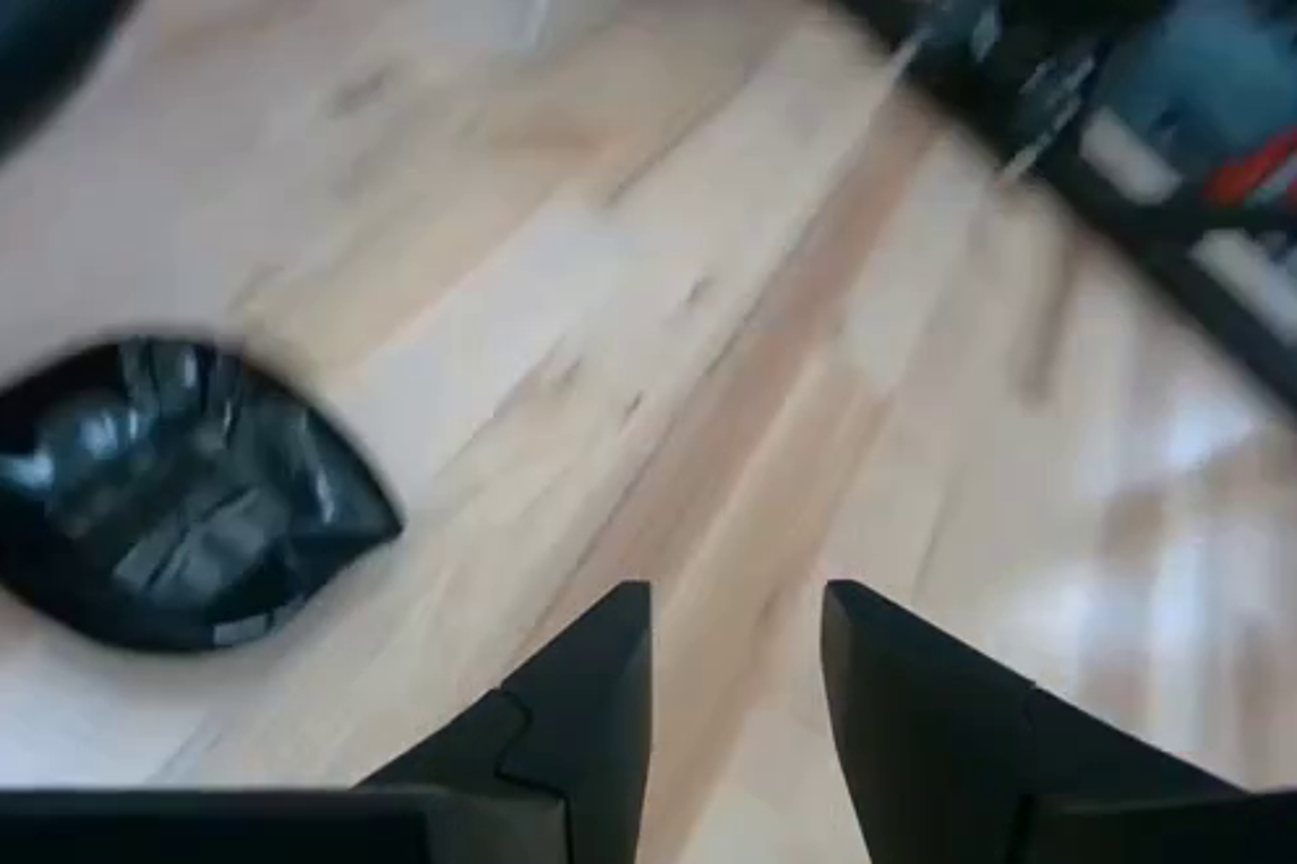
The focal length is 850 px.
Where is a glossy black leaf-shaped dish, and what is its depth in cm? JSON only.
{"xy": [152, 492], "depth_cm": 22.1}
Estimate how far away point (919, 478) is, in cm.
39.4
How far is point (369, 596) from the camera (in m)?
0.254
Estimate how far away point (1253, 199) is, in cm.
56.8
